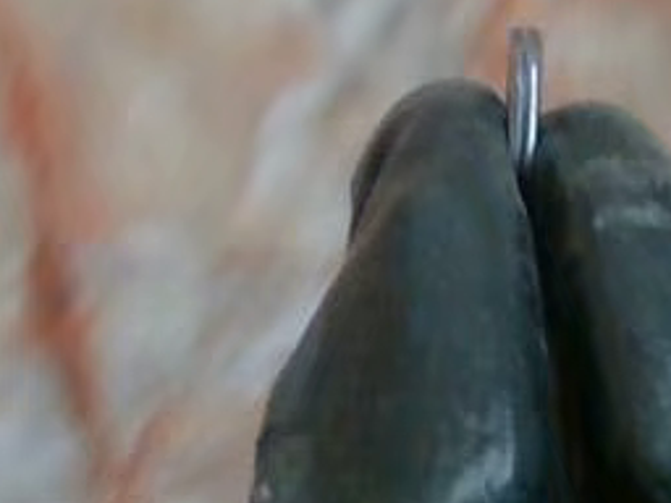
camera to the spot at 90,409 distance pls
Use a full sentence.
The spot at 90,409 lies at roughly 0.371 metres from the camera.

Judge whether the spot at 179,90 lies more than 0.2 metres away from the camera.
yep

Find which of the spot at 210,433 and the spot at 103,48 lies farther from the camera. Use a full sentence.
Of the spot at 210,433 and the spot at 103,48, the one with the larger depth is the spot at 210,433.

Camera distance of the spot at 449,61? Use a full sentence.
The range from the camera to the spot at 449,61 is 0.321 metres.

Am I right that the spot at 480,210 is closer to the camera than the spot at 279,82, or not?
yep

